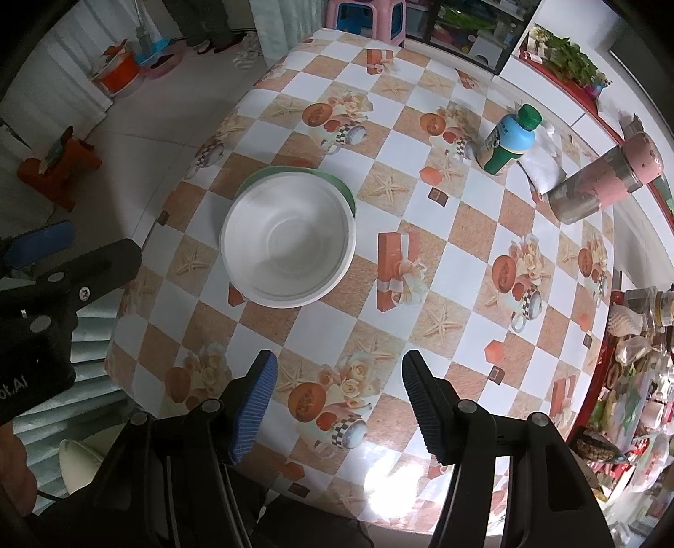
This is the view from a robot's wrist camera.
Query: If you measured from the camera, would the surface at (411, 85) or the surface at (303, 460) be closer?
A. the surface at (411, 85)
B. the surface at (303, 460)
Result: B. the surface at (303, 460)
Query: From the camera's point of view, is the surface at (269, 318) more than 7 inches away?
A. No
B. Yes
Result: B. Yes
Query: How far away does the surface at (364, 299) sit from the point where this was shot?
A. 6.9 inches
B. 11.3 inches
Result: B. 11.3 inches
Query: Distance from camera to the surface at (473, 283): does it exceed 26 inches?
A. Yes
B. No
Result: B. No
Query: Measure the surface at (411, 85) to the surface at (217, 182), straight line.
A. 26.8 inches
B. 52.9 inches
C. 13.5 inches
D. 104.6 inches
Result: C. 13.5 inches
Query: How far apart, point to point, are the surface at (473, 283) and the surface at (431, 161)?
A. 6.7 inches
B. 3.7 inches
Result: A. 6.7 inches
Query: Depth of the surface at (431, 161) from the viewer?
A. 7.7 inches
B. 12.1 inches
Result: B. 12.1 inches
Query: Estimate depth: the surface at (217, 182).
A. 36.0 inches
B. 20.5 inches
C. 11.7 inches
Result: C. 11.7 inches
